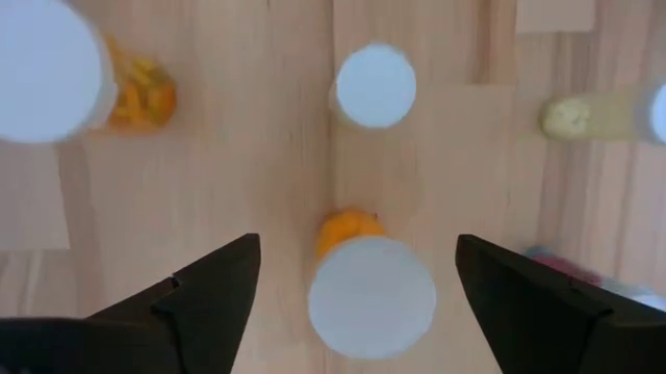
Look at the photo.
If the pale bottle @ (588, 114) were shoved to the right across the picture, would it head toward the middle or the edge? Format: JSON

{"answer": "the edge"}

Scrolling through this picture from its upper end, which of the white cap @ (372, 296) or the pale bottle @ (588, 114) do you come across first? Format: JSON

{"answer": "the pale bottle"}

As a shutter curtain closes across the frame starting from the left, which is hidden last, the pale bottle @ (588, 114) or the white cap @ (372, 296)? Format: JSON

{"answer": "the pale bottle"}

